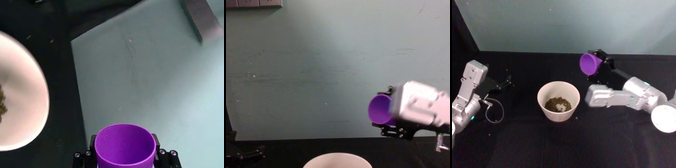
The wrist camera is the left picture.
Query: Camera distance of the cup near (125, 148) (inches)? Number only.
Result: 6.5
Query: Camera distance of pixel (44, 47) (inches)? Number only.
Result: 15.7
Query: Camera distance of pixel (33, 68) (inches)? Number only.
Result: 9.0
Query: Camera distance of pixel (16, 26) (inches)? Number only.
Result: 13.3
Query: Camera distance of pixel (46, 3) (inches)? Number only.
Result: 10.5
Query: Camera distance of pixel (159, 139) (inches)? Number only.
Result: 26.4
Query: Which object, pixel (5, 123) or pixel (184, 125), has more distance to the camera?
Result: pixel (184, 125)
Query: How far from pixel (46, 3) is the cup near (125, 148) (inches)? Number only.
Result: 10.1
